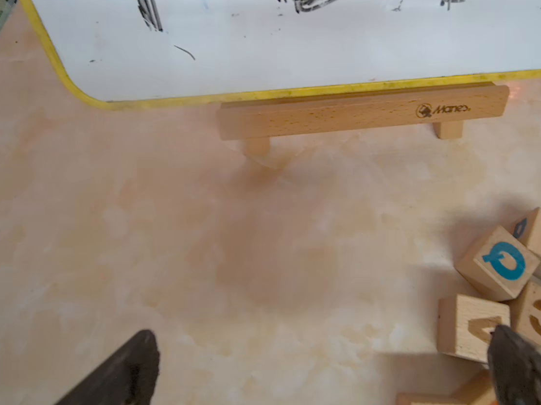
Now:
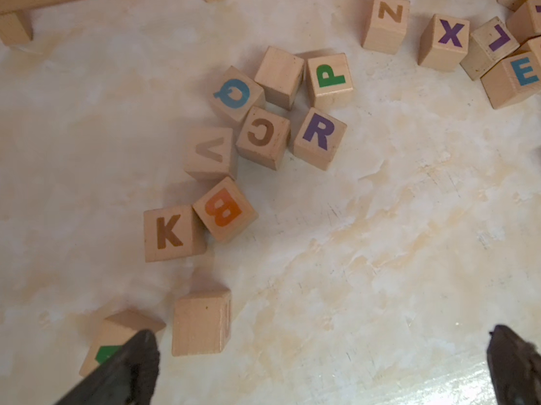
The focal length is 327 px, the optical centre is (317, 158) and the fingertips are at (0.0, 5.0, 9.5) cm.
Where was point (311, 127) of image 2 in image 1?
out of view
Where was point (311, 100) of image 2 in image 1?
out of view
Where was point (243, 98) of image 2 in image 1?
[518, 268]
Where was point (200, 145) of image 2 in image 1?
[471, 323]
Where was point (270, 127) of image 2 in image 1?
out of view
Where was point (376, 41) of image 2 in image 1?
out of view
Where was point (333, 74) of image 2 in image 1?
out of view
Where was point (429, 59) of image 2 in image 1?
out of view
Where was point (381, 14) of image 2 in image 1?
out of view
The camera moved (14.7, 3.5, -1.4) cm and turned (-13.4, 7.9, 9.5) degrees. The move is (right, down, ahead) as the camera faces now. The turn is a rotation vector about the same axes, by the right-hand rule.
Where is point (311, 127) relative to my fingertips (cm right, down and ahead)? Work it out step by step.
Match in image 1: out of view, so can't triangulate
Estimated depth ≈ 22.8 cm
Right of the camera ≈ -0.4 cm
Down from the camera ≈ -2.0 cm
From the fingertips = (right, down, depth) − fingertips = (-0.4, -2.0, 22.8) − (0.0, 5.0, 9.5) = (-0.4, -7.0, 13.3) cm
Between the fingers? no
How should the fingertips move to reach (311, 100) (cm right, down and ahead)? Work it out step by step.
Match in image 1: out of view, so can't triangulate
Estimated depth ≈ 25.0 cm
Right of the camera ≈ -0.4 cm
Down from the camera ≈ -4.2 cm
From the fingertips = (right, down, depth) − fingertips = (-0.4, -4.2, 25.0) − (0.0, 5.0, 9.5) = (-0.4, -9.2, 15.5) cm
Between the fingers? no
